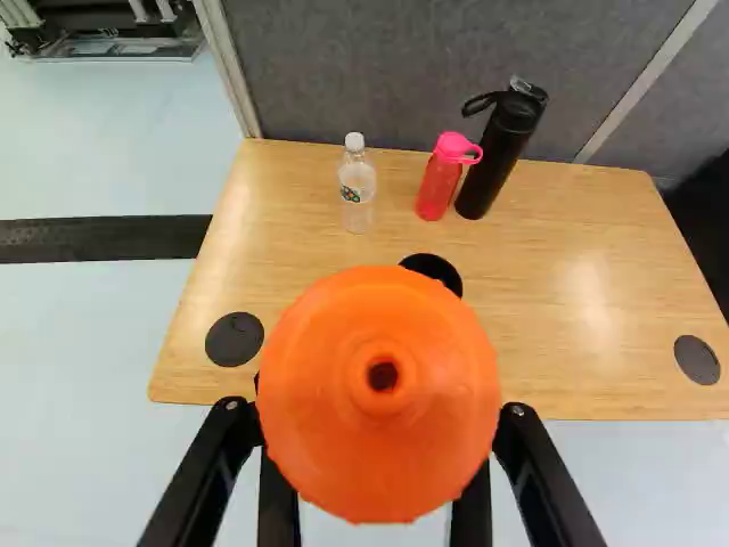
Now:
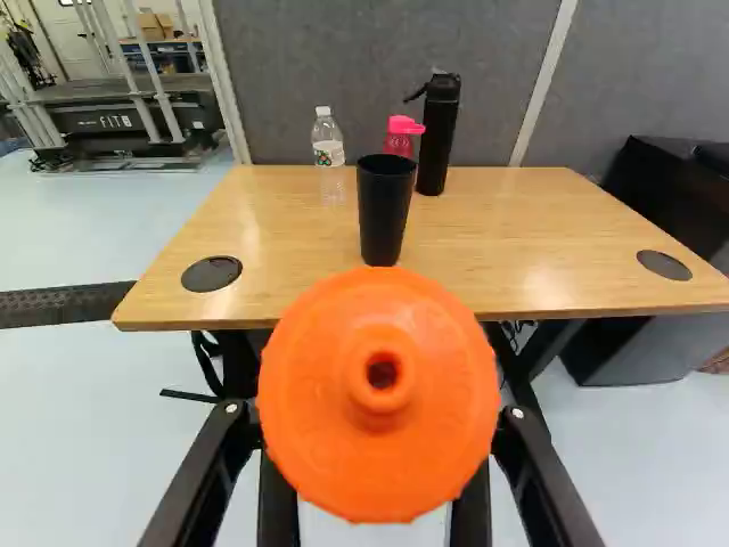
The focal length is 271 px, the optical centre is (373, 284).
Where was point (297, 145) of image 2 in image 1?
[316, 117]
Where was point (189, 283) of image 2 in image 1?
[214, 351]
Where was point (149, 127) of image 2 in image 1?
[134, 3]
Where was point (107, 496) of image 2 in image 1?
[159, 426]
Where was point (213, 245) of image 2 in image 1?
[231, 293]
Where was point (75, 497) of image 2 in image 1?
[133, 425]
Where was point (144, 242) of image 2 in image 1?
[147, 164]
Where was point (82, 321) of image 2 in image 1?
[104, 259]
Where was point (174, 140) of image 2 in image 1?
[164, 18]
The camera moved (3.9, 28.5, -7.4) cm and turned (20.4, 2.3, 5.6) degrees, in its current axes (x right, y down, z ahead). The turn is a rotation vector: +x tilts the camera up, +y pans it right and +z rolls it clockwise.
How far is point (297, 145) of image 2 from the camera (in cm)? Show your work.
In image 1: (316, 117)
Lens distortion: small
Corrected for the turn = (316, 117) rotated by (-20.4, -2.3, -5.6) degrees = (303, 235)
Parallax in y = 235 - 145 = 90 px
Pixels from centre = 235 - 284 = -49 px
Depth = (focal length · move down - pixels from centre · move ahead) / parallax = (271 · 28.5 - (-49) · (-7.4)) / 90 = (7723.5 - 362.6) / 90 = 7360.9 / 90 = 81.8 cm
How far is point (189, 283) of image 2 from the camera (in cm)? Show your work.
In image 1: (214, 351)
Lens distortion: small
Corrected for the turn = (214, 351) rotated by (-20.4, -2.3, -5.6) degrees = (181, 494)
Parallax in y = 494 - 283 = 211 px
Pixels from centre = 494 - 284 = 210 px
Depth = (focal length · move down - pixels from centre · move ahead) / parallax = (271 · 28.5 - 210 · (-7.4)) / 211 = (7723.5 - (-1554)) / 211 = 9277.5 / 211 = 44.0 cm
